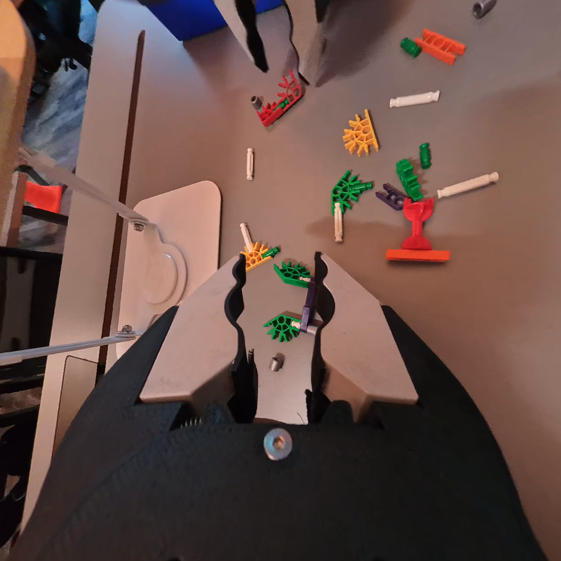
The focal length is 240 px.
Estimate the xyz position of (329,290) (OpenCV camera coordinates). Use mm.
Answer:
(21, 4, 100)

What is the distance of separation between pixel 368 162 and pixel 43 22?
2.557m

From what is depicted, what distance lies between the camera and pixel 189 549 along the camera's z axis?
0.037m

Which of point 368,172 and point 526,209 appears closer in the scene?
point 526,209

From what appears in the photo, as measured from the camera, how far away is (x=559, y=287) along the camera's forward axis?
13.5 cm

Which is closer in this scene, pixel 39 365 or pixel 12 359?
pixel 12 359

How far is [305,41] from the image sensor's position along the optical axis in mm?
165

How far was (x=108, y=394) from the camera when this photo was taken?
62mm

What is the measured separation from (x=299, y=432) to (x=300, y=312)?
15.6 centimetres

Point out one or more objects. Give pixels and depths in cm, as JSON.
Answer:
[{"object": "orange block", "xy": [418, 255], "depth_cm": 15.8}, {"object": "grey-brown table", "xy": [485, 334], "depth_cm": 14.8}, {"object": "small grey spacer", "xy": [277, 361], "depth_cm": 20.1}, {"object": "beige plate", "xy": [182, 242], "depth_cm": 28.1}]

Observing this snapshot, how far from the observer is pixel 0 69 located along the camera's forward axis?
0.139m

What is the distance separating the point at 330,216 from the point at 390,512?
191mm

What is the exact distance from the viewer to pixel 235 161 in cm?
26.2

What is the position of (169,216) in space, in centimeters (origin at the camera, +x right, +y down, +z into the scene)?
(-14.0, -8.0, 29.7)

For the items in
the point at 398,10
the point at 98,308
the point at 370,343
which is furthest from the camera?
the point at 98,308

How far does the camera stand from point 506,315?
145mm

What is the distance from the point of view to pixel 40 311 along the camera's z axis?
3.333ft

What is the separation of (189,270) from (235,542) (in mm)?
258
